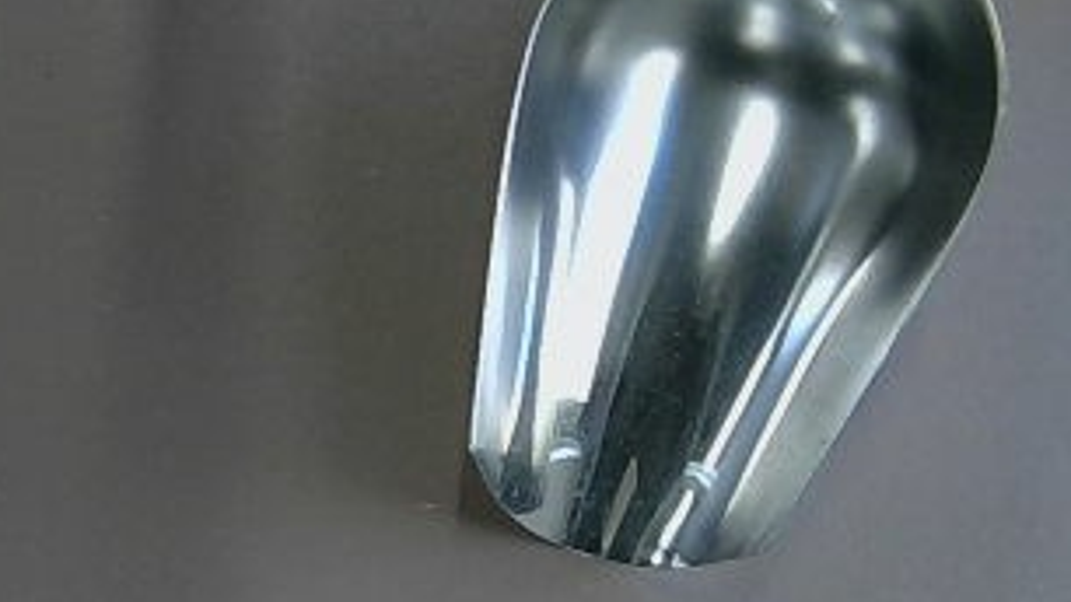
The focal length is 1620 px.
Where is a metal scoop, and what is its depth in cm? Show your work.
Position in the image: (757, 92)
Opposite edges: (530, 44), (971, 191)
Span in pixels = √((971 − 530)² + (191 − 44)²) = 465 px
True span ≈ 9.4 cm
Depth = focal length × true span / span in pixels = 1620 × 9.4 / 465 = 32.7 cm
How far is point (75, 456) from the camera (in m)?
0.368
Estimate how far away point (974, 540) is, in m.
0.363
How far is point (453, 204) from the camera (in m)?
0.368
